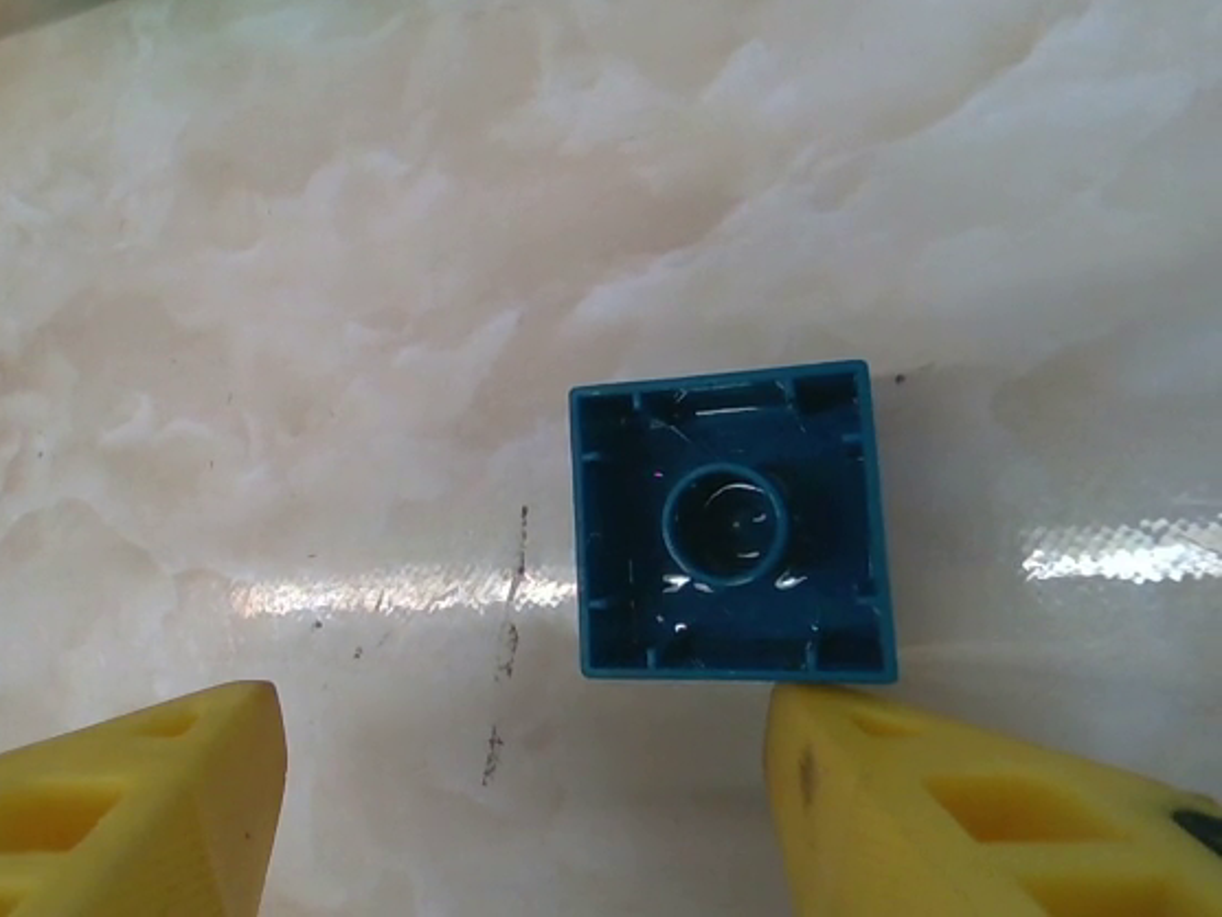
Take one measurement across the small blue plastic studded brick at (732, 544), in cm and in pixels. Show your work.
Real size: about 3.2 cm
Edges: (724, 375), (740, 679)
Size in pixels = sqrt((740 - 724)^2 + (679 - 375)^2) = 304 px
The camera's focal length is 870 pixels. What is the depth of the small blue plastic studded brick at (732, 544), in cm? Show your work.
Depth = focal length * real size / size in pixels = 870 * 3.2 / 304 = 9.2 cm
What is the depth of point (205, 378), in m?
0.146
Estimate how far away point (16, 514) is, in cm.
15.8
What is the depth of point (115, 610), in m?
0.146
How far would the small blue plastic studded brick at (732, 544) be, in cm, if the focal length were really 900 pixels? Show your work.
Depth = focal length * real size / size in pixels = 900 * 3.2 / 304 = 9.5 cm
